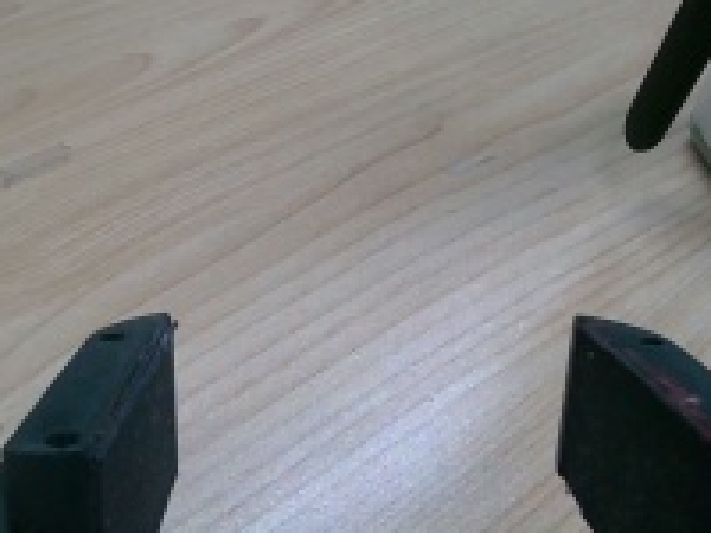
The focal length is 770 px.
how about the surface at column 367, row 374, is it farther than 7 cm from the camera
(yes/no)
yes
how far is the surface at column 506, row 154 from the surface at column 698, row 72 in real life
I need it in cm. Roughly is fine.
6
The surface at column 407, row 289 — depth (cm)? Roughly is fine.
19
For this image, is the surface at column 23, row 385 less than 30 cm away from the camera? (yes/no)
yes
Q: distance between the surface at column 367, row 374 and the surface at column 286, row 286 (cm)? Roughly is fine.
3
